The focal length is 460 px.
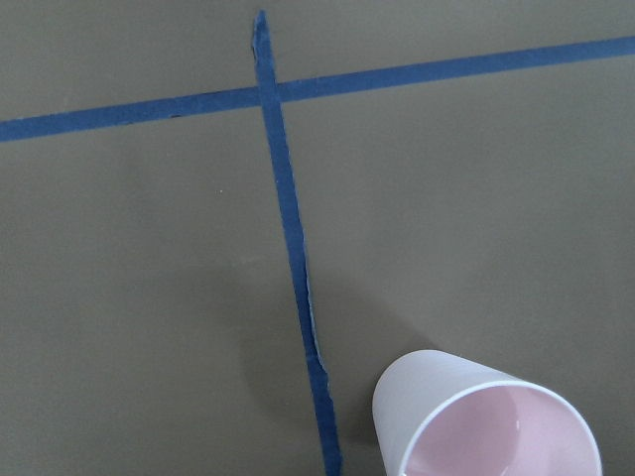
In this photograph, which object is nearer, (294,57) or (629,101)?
(294,57)

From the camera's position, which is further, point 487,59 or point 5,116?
point 487,59

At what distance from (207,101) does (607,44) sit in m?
0.22

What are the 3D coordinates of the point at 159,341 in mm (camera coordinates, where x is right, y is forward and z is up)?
(-80, 231, -51)

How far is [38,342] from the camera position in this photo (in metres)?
0.23

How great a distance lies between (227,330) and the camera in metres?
0.23

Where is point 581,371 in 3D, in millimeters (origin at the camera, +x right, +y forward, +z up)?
(147, 256, -73)

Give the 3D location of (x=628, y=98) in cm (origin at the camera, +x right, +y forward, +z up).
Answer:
(17.3, 25.5, 7.9)

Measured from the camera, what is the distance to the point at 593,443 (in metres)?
0.17

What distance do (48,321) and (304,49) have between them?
18.6 cm

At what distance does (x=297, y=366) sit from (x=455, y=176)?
0.429ft

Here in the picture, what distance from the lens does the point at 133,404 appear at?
231 mm

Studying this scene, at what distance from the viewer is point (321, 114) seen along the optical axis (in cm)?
23.8

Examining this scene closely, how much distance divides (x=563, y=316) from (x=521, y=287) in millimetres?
30

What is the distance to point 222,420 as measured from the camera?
0.24 metres

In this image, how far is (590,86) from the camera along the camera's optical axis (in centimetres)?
25.3

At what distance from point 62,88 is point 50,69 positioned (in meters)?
0.01

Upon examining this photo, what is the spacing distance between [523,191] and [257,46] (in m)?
0.16

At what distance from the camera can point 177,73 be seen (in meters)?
0.23

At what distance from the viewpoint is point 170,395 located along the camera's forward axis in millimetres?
233

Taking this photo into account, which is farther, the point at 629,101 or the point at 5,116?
the point at 629,101
